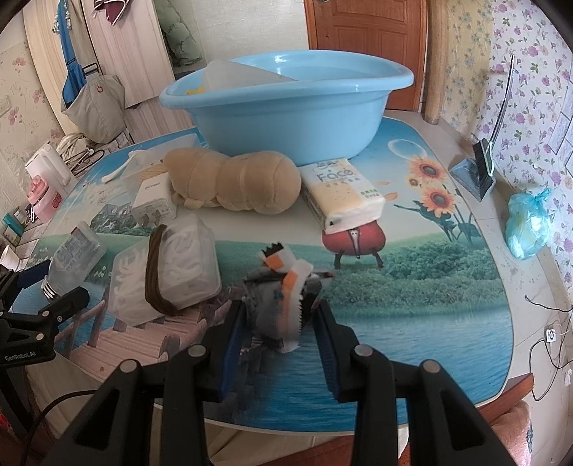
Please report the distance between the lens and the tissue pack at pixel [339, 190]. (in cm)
15.5 cm

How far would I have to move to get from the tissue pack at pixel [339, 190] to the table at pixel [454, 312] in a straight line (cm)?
11.1 cm

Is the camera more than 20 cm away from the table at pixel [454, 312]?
nope

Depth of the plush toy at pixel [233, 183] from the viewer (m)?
0.149 m

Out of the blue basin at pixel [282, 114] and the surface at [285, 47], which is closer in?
the blue basin at pixel [282, 114]

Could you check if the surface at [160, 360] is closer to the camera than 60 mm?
nope

